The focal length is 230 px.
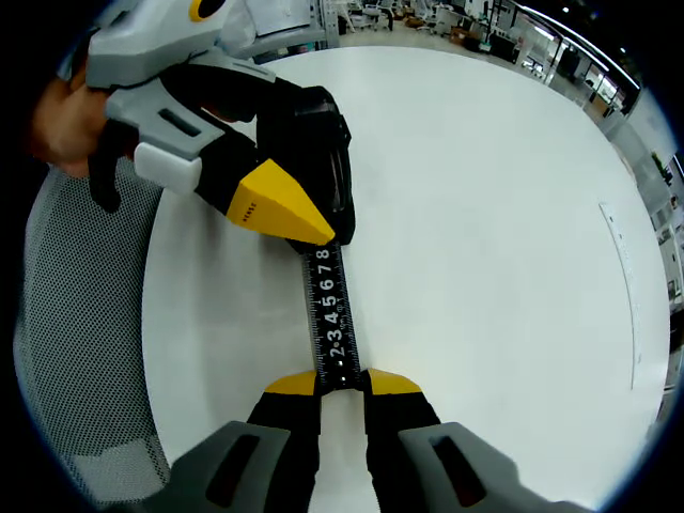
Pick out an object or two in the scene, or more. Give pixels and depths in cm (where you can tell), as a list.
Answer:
- grey mesh chair (80, 354)
- case (312, 150): 9.4 cm
- blade (333, 310): 12.2 cm

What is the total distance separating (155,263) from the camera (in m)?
0.16

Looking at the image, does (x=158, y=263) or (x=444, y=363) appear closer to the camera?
(x=444, y=363)

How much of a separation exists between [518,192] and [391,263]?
0.503 ft

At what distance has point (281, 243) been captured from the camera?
156 mm

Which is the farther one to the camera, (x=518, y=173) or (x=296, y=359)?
(x=518, y=173)

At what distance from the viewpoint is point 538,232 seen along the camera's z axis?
14.8cm

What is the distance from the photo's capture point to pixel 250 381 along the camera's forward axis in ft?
0.41

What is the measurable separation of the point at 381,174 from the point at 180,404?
0.818ft

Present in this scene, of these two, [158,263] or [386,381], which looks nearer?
[386,381]

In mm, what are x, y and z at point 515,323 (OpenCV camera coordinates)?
(124, 43, 126)

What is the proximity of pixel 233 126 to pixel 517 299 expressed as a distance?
342 mm

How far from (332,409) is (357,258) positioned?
3.91 inches

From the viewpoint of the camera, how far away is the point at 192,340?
135mm

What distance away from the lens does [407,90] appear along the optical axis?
0.22 meters

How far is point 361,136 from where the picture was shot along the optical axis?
0.19 meters

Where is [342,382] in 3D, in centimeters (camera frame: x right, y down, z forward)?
(-0.1, 6.3, 10.9)

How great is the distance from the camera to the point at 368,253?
0.15 meters
